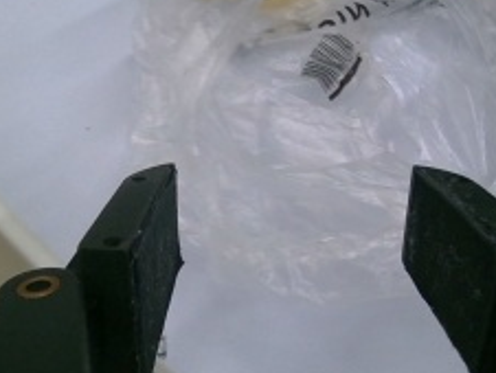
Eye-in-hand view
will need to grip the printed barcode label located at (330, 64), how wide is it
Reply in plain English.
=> My estimate is 2.5 cm.
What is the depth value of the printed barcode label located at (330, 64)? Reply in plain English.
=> 25.6 cm.
